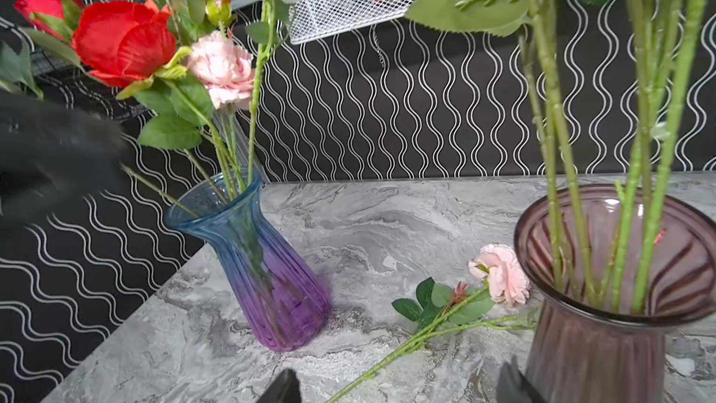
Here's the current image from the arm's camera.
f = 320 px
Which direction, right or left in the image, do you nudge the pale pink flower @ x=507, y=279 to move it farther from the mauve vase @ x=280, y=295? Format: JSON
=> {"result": "right"}
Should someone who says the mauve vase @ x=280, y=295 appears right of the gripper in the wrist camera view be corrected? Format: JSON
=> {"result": "yes"}
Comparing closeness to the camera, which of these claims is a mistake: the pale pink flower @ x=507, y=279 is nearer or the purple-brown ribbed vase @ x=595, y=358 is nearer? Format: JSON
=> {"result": "the pale pink flower is nearer"}
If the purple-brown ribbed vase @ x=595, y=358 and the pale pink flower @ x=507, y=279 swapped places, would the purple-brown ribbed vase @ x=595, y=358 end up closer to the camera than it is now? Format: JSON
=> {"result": "no"}
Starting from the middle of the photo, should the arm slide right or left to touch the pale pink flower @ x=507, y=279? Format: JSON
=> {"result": "right"}
